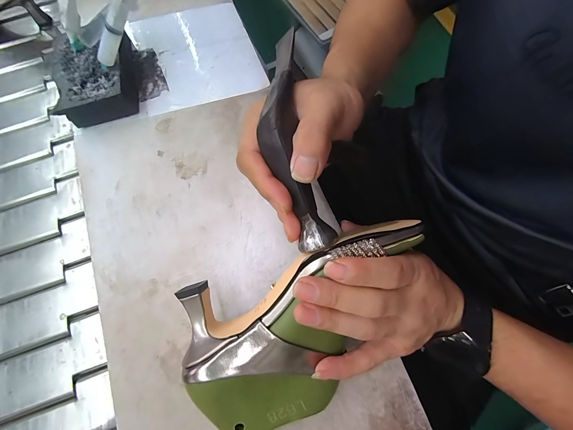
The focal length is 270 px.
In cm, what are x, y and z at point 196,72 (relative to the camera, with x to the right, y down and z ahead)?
(-11.8, -18.7, 35.0)

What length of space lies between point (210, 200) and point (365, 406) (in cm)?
24.1

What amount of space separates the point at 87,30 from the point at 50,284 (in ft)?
1.01

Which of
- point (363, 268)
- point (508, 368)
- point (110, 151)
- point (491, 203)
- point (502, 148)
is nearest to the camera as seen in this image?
point (363, 268)

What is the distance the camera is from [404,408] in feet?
0.74

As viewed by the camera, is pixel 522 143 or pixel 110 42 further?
pixel 110 42

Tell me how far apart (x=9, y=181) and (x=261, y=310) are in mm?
426

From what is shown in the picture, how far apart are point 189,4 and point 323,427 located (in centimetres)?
54.3

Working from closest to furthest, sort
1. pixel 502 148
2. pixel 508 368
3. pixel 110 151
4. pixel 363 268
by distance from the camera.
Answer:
pixel 363 268 → pixel 508 368 → pixel 502 148 → pixel 110 151

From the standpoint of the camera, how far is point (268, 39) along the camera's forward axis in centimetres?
118.4

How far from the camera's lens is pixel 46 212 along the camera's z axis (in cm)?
35.6

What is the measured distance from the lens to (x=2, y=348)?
0.30 meters

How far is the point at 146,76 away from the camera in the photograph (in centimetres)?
34.7

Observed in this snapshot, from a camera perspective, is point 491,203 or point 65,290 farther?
point 65,290

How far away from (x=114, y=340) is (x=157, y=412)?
75mm

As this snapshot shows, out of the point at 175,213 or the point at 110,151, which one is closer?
the point at 175,213

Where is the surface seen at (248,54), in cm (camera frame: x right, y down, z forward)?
(-5.2, -21.7, 35.9)

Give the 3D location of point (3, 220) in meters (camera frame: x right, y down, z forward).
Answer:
(-0.379, 0.008, 0.356)

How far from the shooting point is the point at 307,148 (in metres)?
0.17

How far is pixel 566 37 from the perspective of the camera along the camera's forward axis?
6.54 inches

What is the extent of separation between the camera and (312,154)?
0.17m

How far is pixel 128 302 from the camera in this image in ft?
0.85

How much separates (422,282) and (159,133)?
0.32m
